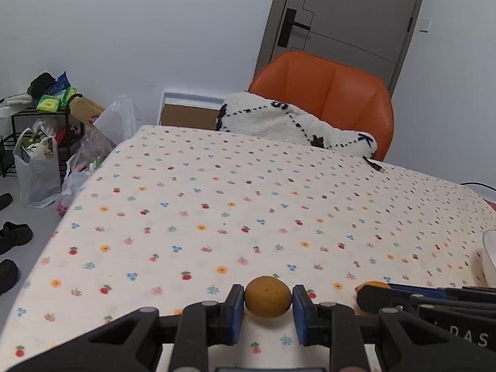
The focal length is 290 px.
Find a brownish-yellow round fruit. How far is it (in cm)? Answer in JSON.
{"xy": [267, 295], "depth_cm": 15.0}
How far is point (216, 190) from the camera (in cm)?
28.6
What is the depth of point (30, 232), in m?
1.00
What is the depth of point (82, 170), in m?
1.29
